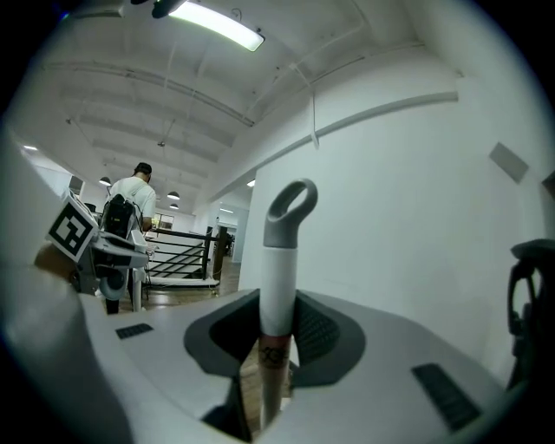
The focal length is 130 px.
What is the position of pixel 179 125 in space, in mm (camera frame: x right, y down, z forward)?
(-2483, -2433, 2326)

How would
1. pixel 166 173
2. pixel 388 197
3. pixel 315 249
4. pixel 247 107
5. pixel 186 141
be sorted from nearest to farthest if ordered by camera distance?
pixel 388 197
pixel 315 249
pixel 247 107
pixel 186 141
pixel 166 173

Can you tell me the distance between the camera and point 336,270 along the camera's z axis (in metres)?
0.766

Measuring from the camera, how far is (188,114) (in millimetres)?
2030

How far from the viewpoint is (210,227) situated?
11.829 feet

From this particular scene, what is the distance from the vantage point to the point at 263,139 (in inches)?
70.94

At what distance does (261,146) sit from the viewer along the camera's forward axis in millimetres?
1782

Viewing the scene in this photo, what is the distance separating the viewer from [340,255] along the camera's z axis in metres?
0.770

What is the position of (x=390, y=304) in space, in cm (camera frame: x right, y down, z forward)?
(57.7, 42.3, 48.7)

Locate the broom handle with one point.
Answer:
(279, 286)

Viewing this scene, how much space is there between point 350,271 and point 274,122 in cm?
209.5

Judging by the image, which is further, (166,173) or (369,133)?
(166,173)

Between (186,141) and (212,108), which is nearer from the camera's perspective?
(212,108)

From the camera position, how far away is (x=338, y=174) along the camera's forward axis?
878 mm

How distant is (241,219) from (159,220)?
5.242m

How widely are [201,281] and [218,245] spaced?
0.792 m

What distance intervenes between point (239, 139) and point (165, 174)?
4.376m

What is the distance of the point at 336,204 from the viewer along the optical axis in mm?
855
